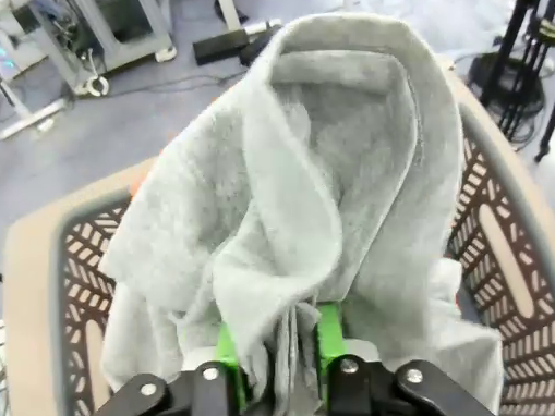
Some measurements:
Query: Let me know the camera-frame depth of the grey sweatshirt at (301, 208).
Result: roughly 4.1 inches
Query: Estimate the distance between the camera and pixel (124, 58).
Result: roughly 71.2 inches
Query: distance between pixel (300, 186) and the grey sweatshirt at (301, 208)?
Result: roughly 0.2 inches
